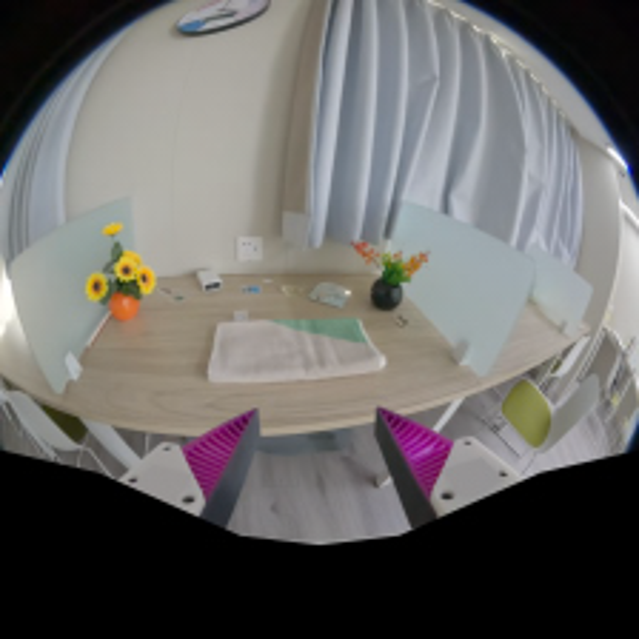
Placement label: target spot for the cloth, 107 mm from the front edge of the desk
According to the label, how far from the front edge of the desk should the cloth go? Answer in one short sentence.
The cloth should go 107 mm from the front edge of the desk.

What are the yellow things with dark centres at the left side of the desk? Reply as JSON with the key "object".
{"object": "sunflowers"}

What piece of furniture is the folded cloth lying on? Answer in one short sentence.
The folded cloth is lying on the desk.

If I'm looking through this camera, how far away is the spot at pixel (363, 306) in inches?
30.2

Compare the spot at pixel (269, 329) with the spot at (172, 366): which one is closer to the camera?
spot at (172, 366)

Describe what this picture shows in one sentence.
A two-fingered gripper faces a wooden desk with a folded cloth, two vases of flowers and a few small items, with frosted dividers at the sides and a curtain behind.

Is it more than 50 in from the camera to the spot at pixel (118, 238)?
no

